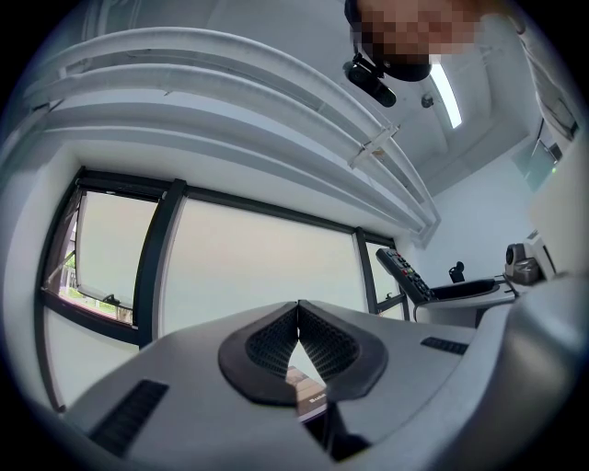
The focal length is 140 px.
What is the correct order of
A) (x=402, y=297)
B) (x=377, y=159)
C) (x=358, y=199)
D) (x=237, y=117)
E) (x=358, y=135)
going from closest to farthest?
(x=237, y=117)
(x=358, y=135)
(x=377, y=159)
(x=358, y=199)
(x=402, y=297)

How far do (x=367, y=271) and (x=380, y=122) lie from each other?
1.265m

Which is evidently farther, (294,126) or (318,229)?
(318,229)

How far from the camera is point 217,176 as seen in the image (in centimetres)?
71.7

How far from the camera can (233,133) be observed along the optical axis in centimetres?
70.1

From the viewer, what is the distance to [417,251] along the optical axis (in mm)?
1805

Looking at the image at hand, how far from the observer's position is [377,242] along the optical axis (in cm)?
167.4

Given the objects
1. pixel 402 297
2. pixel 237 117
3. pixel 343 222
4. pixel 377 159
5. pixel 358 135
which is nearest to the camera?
pixel 237 117

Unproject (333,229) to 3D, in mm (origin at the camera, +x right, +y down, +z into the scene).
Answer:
(375, -53, 1352)

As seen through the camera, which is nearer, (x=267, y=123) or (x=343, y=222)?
(x=267, y=123)

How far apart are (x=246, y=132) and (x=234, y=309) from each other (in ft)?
3.423

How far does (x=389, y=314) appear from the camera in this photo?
52.42 inches

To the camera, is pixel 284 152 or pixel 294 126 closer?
pixel 294 126

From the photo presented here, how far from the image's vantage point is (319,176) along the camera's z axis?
3.332ft

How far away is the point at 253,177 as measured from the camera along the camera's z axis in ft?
2.486

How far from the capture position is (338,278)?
1.152 m

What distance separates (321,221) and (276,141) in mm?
760

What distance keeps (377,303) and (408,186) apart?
135.1 centimetres

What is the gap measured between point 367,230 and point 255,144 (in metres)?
1.500

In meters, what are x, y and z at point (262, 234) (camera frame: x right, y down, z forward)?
(-0.233, -0.005, 0.959)

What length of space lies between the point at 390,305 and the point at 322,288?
1.074 metres

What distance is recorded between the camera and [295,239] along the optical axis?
1084 mm

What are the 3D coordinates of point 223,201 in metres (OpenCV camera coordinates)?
(-0.492, -0.223, 0.865)
